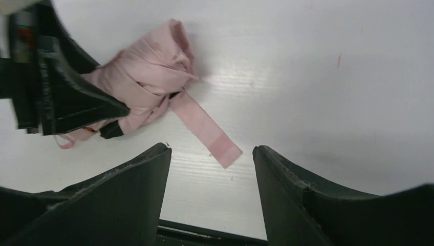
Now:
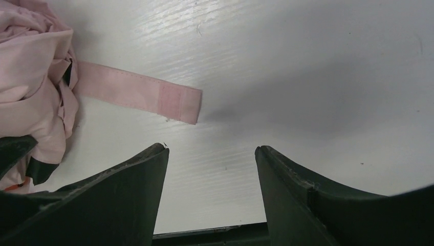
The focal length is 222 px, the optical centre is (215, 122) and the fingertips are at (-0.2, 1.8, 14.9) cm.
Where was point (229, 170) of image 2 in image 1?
[234, 181]
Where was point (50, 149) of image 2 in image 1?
[129, 123]
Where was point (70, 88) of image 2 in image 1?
[168, 101]
